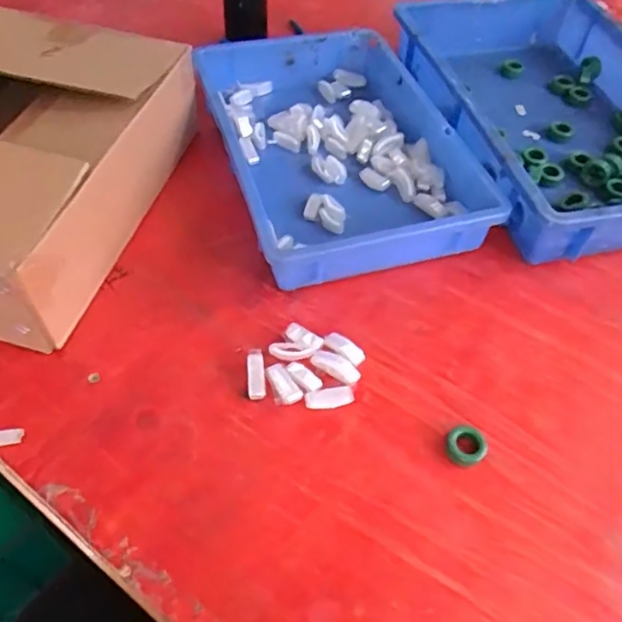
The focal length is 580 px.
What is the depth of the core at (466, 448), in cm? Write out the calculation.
Endpoints: (444, 445), (487, 445)
Real span ~ 3.4 cm
Span in pixels = 487 - 444 = 43 px
Distance = focal length * real span / span in pixels = 580 * 3.4 / 43 = 45.9 cm
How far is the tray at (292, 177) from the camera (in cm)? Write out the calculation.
Endpoints: (310, 34), (397, 266)
Real span ~ 28.2 cm
Span in pixels = sqrt((397 - 310)**2 + (266 - 34)**2) = 248 px
Distance = focal length * real span / span in pixels = 580 * 28.2 / 248 = 66.0 cm
